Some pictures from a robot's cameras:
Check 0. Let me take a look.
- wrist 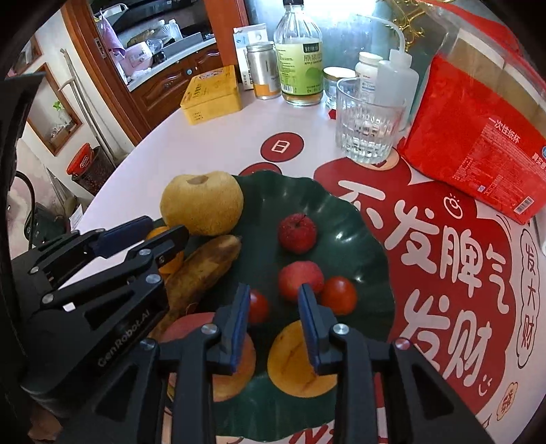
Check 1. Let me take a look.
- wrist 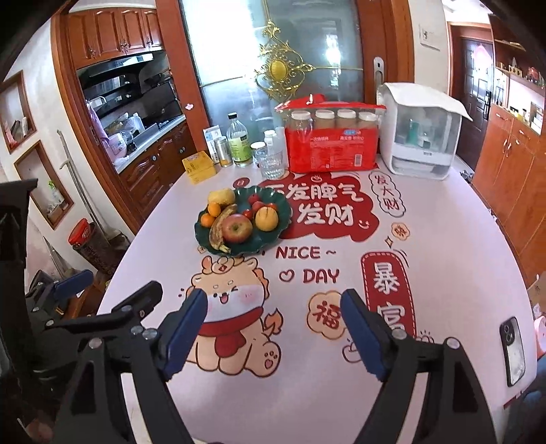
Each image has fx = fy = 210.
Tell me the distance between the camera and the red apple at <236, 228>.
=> 17.4in
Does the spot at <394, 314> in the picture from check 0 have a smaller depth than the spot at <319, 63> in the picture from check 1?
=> Yep
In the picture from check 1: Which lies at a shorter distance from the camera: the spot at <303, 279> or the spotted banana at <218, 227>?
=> The spot at <303, 279>
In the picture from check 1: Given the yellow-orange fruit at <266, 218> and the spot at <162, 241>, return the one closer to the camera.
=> The yellow-orange fruit at <266, 218>
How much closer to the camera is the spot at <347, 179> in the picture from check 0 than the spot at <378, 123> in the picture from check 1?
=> 11.1in
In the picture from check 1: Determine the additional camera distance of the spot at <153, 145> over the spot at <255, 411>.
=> 46.5in
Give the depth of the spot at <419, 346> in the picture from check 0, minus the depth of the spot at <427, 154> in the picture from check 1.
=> -13.5in
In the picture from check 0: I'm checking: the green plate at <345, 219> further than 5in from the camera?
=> Yep
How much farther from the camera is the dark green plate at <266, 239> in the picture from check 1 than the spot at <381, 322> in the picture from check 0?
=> 13.0in
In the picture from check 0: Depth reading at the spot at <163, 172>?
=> 10.8in
